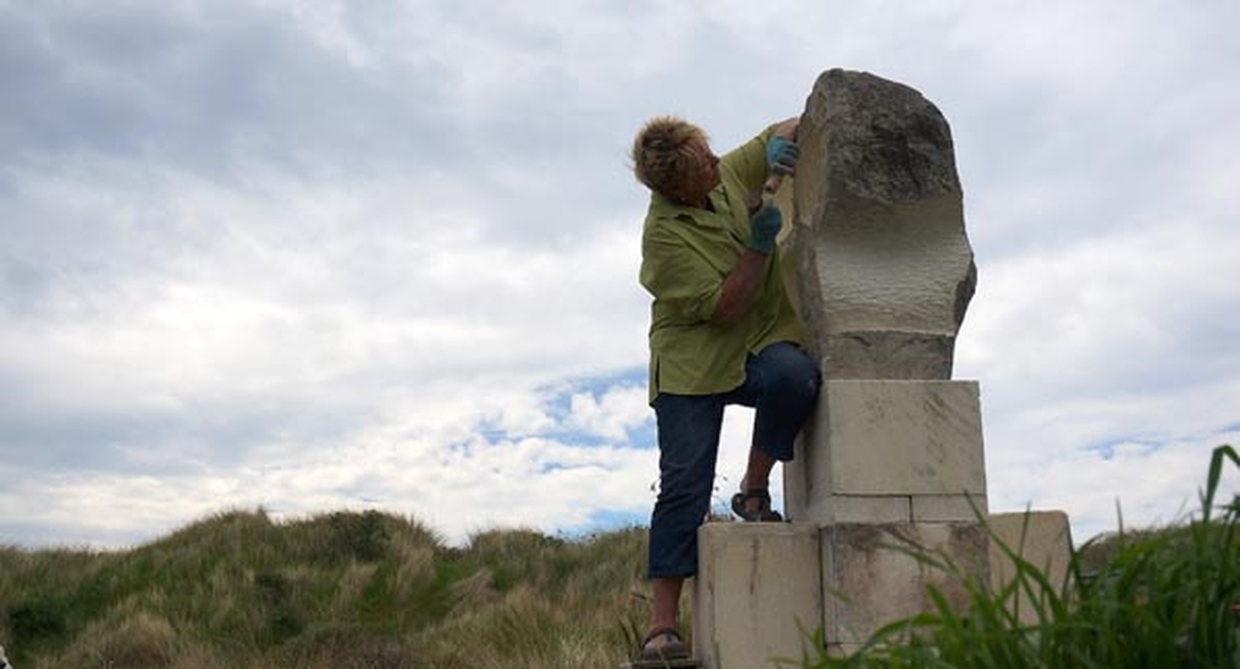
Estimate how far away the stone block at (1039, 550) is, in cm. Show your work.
Endpoints: (1030, 511), (1030, 625)
True size ≈ 38.2 cm
Size in pixels = 625 - 511 = 114 px
Focal length ≈ 1130 px
Distance from the camera = focal length · true size / size in pixels = 1130 · 38.2 / 114 = 378.6 cm
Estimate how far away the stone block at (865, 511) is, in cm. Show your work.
Endpoints: (807, 510), (909, 507)
True size ≈ 32.7 cm
Size in pixels = √((909 - 807)² + (510 - 507)²) = 102 px
Distance from the camera = focal length · true size / size in pixels = 1130 · 32.7 / 102 = 362.3 cm
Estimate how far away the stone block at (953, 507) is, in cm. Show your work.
Endpoints: (911, 508), (987, 508)
True size ≈ 24.4 cm
Size in pixels = 987 - 911 = 76 px
Distance from the camera = focal length · true size / size in pixels = 1130 · 24.4 / 76 = 362.8 cm
